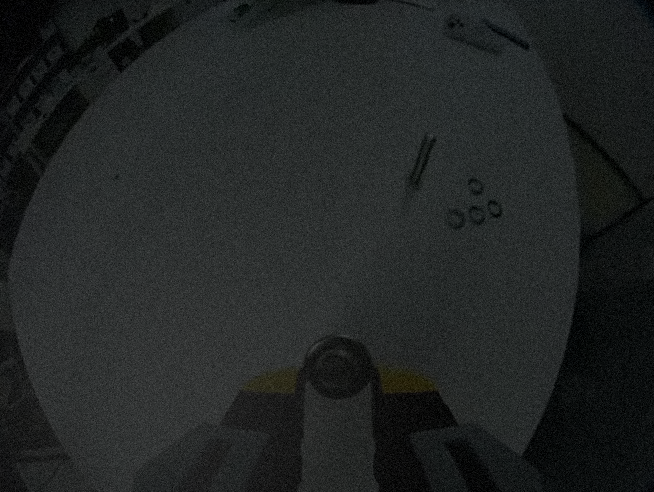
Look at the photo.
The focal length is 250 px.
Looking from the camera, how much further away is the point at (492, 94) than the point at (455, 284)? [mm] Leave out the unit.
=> 86
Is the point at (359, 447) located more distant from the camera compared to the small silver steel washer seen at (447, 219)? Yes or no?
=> no
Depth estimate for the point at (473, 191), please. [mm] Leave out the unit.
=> 215
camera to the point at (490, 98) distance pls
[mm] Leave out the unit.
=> 268
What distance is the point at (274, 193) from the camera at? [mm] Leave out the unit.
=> 229
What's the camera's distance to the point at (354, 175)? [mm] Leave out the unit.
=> 229
